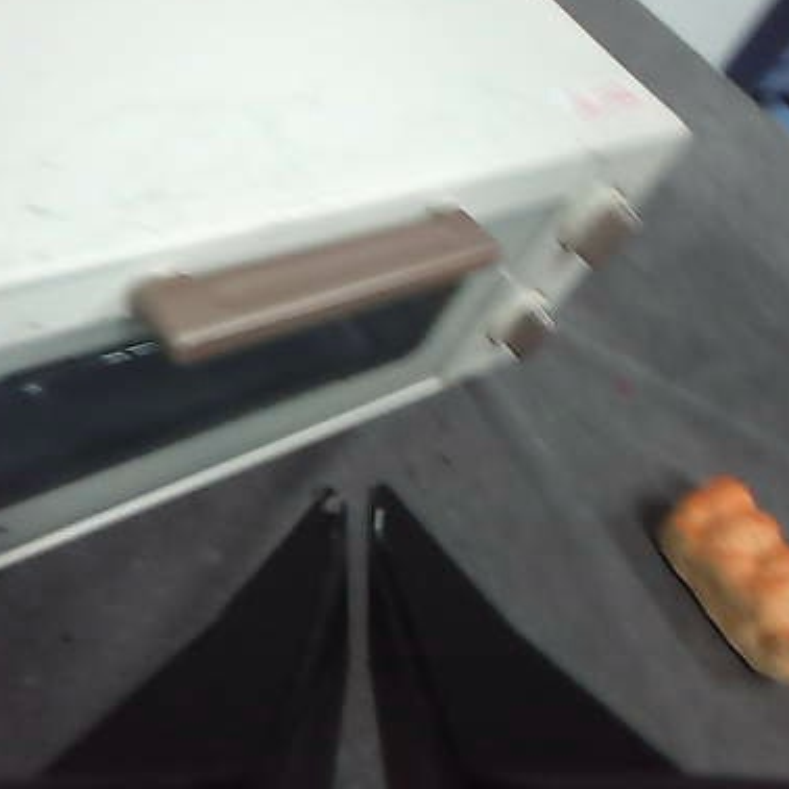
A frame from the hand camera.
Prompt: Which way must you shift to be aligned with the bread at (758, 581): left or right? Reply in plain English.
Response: Compared with the jaws, the bread at (758, 581) is off to the right.

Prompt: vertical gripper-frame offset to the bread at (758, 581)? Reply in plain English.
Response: Relative to where the jaws point in the wrist view, the bread at (758, 581) is 23.8 centimeters down.

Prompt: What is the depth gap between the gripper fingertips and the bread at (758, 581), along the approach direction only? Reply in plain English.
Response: Moving straight along its axis, the tool tip reaches the level of the bread at (758, 581) after 29.6 centimeters.

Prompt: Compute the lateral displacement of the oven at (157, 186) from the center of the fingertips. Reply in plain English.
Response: Measured left/right from the fingertips, the oven at (157, 186) sits 6.1 centimeters to the left.

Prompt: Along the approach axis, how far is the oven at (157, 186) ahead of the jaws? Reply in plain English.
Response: Along where the gripper points, the separation between its tips and the oven at (157, 186) is 17.1 centimeters.

